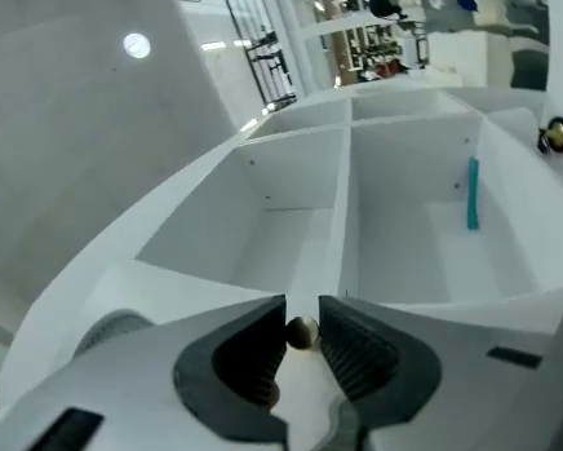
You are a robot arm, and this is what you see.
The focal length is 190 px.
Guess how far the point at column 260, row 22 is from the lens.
3.628 meters

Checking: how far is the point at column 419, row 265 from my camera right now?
0.366 meters

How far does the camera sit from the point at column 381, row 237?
0.450 meters

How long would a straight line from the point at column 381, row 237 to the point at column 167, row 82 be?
5.655 meters

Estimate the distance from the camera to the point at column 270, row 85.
5.052 meters

